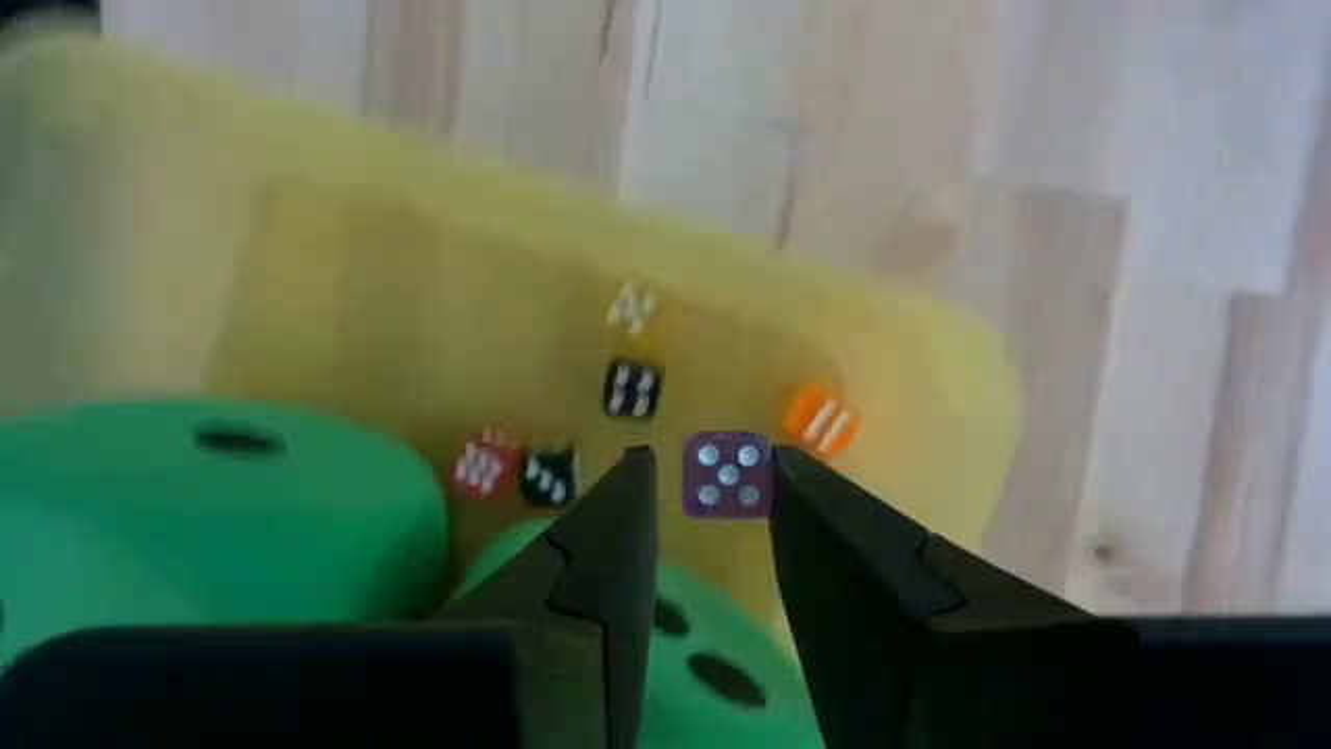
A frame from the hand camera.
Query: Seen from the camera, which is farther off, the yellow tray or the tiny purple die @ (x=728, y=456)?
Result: the yellow tray
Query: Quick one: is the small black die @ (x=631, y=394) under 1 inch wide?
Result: yes
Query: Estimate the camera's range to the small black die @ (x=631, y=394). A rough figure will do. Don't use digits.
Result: seven inches
